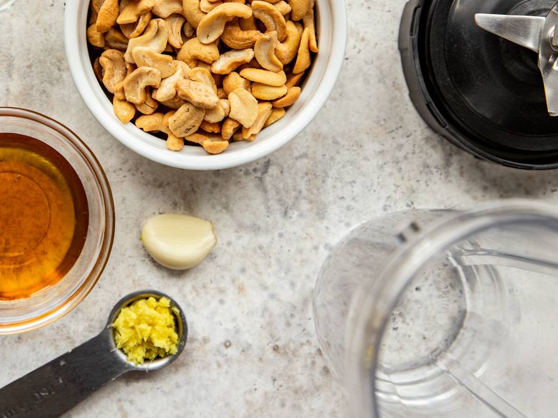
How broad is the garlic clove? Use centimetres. Probably around 2.2 centimeters.
